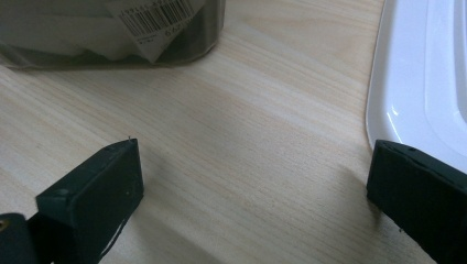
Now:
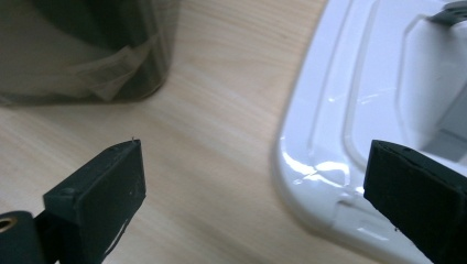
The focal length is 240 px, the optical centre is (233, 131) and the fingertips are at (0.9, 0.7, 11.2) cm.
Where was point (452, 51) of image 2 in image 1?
out of view
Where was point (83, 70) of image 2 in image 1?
[129, 9]
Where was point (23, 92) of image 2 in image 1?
[47, 49]
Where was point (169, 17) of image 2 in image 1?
out of view
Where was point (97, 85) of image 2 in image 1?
[144, 35]
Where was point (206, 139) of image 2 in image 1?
[277, 109]
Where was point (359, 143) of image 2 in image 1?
out of view
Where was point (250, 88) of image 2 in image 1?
[323, 50]
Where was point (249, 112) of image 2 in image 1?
[327, 78]
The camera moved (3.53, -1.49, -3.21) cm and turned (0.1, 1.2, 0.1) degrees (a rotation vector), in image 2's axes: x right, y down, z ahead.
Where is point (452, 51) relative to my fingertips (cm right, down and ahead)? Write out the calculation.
Same point in image 1: out of view, so can't triangulate
Depth ~ 17.3 cm
Right of the camera ~ 15.9 cm
Down from the camera ~ -5.9 cm
Offset = (right, down, depth) - fingertips = (15.9, -5.9, 17.3) - (0.9, 0.7, 11.2) = (15.0, -6.6, 6.1) cm
Would closing now pinch that exact spot? no
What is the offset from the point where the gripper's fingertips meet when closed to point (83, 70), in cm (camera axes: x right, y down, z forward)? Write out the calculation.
Same point in image 1: (129, 9)
Lens distortion: small
Without the rotation = (129, 9) rotated by (-0.1, -1.2, -0.1) degrees = (123, 9)
Shift in y = 9 - 70 = -61 px
Pixels from centre = 9 - 131 = -122 px
Depth = (focal length * move down - pixels from centre * move ahead) / shift = (240 * (-1.49) - (-122) * (-3.21)) / (-61) = (-357.6 - 391.62) / (-61) = -749.22 / (-61) = 12.3 cm
Right of the camera = (x - centre x) * depth / focal length = (83 - 233) * 12.3 / 240 = -7.7 cm
Down from the camera = (y - centre y) * depth / focal length = (70 - 131) * 12.3 / 240 = -3.1 cm
Offset = (right, down, depth) - fingertips = (-7.7, -3.1, 12.3) - (0.9, 0.7, 11.2) = (-8.6, -3.8, 1.1) cm
Would closing now pinch that exact spot? no
